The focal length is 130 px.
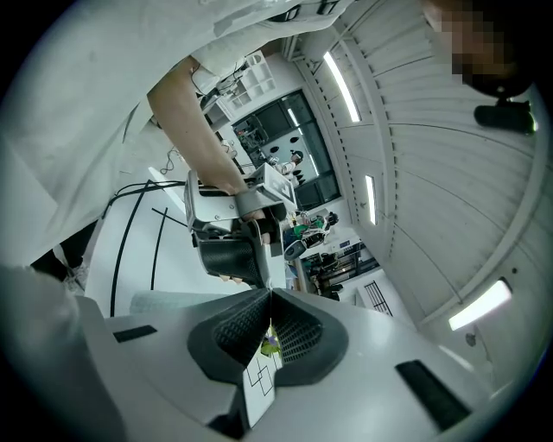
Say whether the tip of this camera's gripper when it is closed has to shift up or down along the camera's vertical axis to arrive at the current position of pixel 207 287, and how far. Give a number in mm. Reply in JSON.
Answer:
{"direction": "down", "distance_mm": 124}

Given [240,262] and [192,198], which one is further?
[240,262]

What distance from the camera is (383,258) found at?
305.3cm

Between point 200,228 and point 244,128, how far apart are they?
4.280 meters

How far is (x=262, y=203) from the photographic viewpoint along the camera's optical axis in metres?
0.147

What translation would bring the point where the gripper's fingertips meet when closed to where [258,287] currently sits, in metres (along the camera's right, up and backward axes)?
(-0.010, -0.026, -0.052)

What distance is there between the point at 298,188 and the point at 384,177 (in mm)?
2681

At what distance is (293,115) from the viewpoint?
9.852ft

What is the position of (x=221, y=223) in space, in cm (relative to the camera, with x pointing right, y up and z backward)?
(-5.4, 0.3, -13.5)

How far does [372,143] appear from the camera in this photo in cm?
187.5

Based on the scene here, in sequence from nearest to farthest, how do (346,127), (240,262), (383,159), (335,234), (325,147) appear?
(240,262), (383,159), (346,127), (325,147), (335,234)

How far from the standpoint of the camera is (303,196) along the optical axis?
4.369m

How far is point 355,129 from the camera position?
2.128m

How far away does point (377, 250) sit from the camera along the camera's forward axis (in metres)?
3.323

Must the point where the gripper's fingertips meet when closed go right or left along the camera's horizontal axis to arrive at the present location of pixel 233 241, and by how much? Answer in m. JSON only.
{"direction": "left", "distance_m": 0.042}

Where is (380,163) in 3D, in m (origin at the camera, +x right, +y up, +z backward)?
(2.097, 1.200, -1.957)

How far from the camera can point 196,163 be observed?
0.151 metres

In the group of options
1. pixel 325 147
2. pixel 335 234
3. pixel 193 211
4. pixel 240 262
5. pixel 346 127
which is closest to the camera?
pixel 193 211

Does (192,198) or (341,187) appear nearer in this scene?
(192,198)

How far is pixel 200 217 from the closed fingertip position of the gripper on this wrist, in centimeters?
9.0

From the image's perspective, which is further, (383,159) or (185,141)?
(383,159)

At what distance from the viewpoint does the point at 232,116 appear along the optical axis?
241.8cm

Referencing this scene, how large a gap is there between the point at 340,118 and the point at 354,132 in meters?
0.544

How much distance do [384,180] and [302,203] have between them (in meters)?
2.818

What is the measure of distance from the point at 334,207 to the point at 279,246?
4571 mm

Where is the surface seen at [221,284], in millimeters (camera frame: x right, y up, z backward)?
(-161, -189, -382)

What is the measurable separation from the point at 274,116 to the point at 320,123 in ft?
4.271
